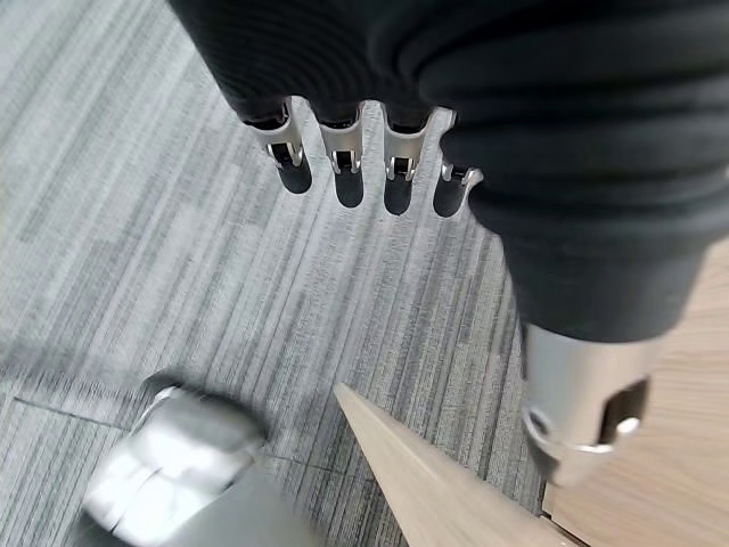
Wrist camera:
pixel <646, 388> depth estimate	6.6 cm.
pixel <205, 400> depth estimate	54.3 cm.
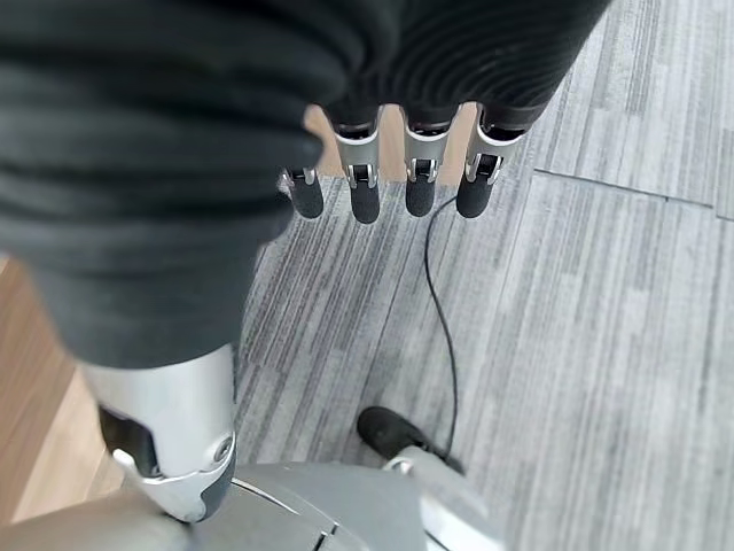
pixel <153, 519> depth estimate	9.0 cm.
pixel <415, 333> depth estimate	61.3 cm.
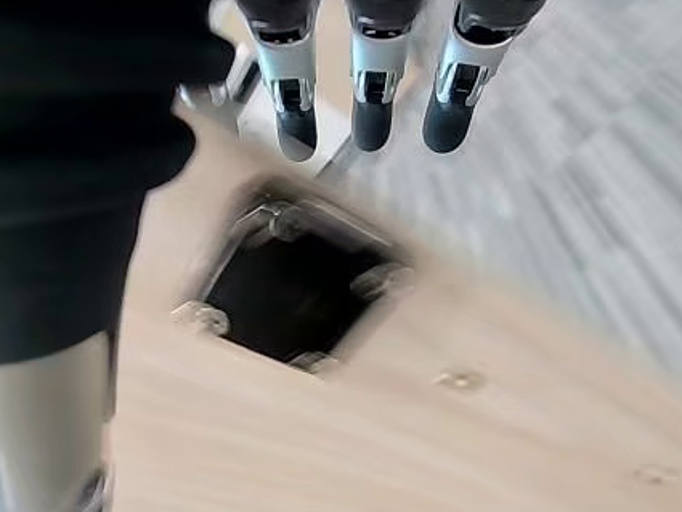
pixel <87, 434> depth estimate	7.7 cm.
pixel <21, 275> depth estimate	5.3 cm.
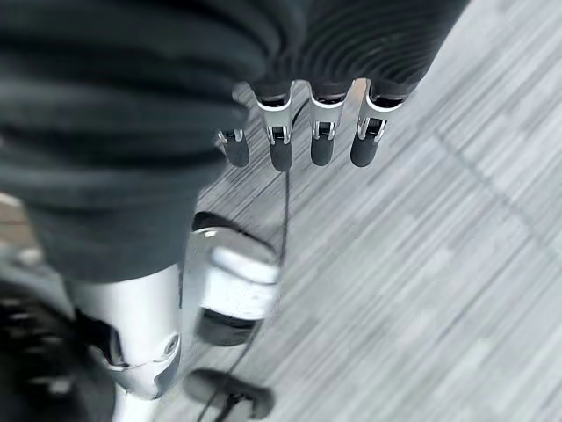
pixel <202, 350> depth estimate	57.9 cm.
pixel <60, 341> depth estimate	7.9 cm.
